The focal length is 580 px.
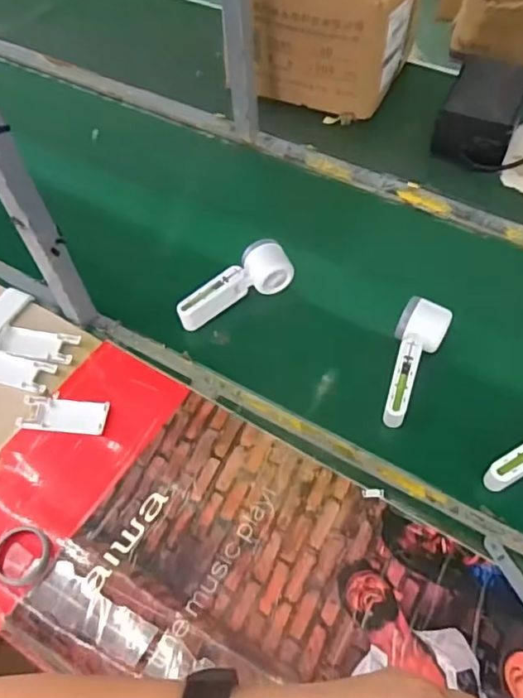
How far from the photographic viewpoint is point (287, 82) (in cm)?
98.7

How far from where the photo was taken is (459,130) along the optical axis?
2.874 ft

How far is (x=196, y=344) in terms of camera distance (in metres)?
0.784

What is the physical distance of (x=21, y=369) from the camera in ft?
2.377

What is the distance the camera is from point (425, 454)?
75.5 centimetres

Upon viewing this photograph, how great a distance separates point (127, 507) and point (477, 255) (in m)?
0.591

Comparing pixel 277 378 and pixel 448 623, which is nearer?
pixel 448 623

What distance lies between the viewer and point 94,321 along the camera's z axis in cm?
76.8

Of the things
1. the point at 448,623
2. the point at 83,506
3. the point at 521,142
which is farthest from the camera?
the point at 521,142

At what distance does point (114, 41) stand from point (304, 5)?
46.0 cm

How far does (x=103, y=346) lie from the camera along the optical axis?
2.474ft

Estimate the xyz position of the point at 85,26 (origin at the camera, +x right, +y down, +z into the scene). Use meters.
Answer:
(-0.349, -0.638, 1.172)

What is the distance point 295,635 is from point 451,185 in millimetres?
668

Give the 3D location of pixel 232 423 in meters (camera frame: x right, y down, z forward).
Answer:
(-0.035, 0.088, 0.682)

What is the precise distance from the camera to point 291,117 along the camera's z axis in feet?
3.329

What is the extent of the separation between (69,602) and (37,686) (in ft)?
1.123

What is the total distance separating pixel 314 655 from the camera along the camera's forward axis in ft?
1.786

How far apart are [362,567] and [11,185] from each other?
52.4 centimetres

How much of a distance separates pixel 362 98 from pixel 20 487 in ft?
2.538

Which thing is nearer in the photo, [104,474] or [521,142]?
[104,474]

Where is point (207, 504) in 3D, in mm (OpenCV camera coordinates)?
(-59, 170, 631)

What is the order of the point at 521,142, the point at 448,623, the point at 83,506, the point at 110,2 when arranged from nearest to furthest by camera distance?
the point at 448,623
the point at 83,506
the point at 521,142
the point at 110,2

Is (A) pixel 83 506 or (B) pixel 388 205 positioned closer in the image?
(A) pixel 83 506
